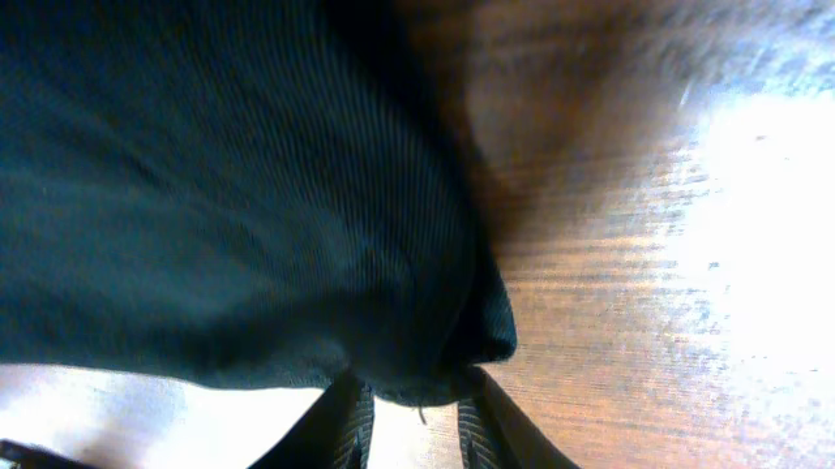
Input: How far do I need to slide sideways to line up with the black fabric seen at 244,252? Reply in plain English.
Output: To line the gripper up with the black fabric seen at 244,252, it needs to move 3.7 centimetres left.
Input: How far does the hand need to go straight ahead to be even with the black fabric seen at 244,252? Reply in plain English.
Output: For the fingertips to be even with the black fabric seen at 244,252, the arm must advance 1.1 centimetres.
